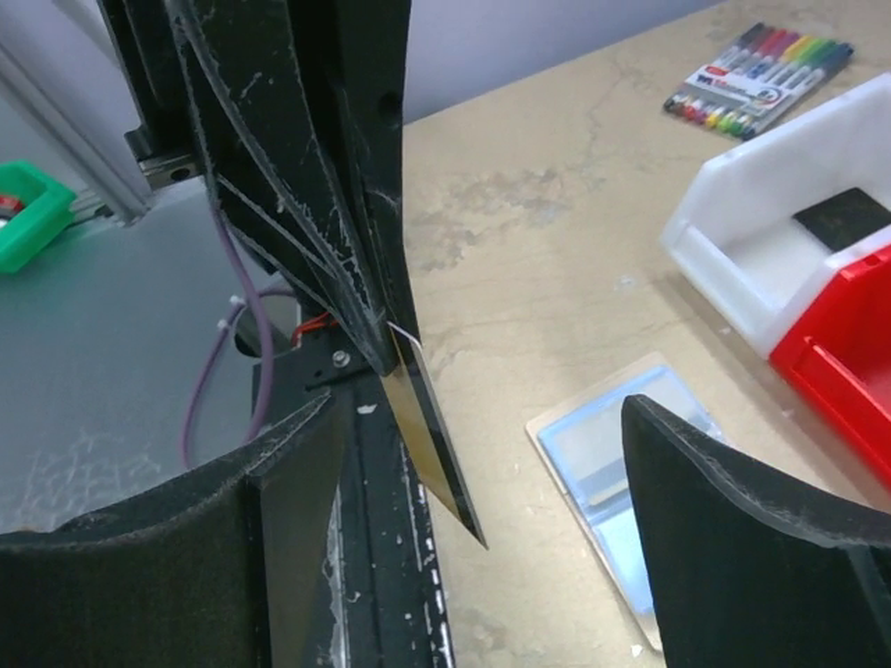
Q1. If a text caption were centered exactly between the gold card at (433, 425) and the black card at (847, 216), on which side of the caption would the gold card at (433, 425) be: left or right?
A1. Left

Q2. If things can only be pushed leftward in the camera's view, which of the gold card at (433, 425) or the black card at (847, 216) should be pushed to widen the gap between them?
A2. The gold card

Q3. If the white bin at (721, 202) were shoved to the left across the picture, would it head toward the middle or the edge?
A3. The middle

Q4. To touch the black card at (847, 216), would the camera have to travel farther than the gold card at (433, 425) is from it?
A4. Yes

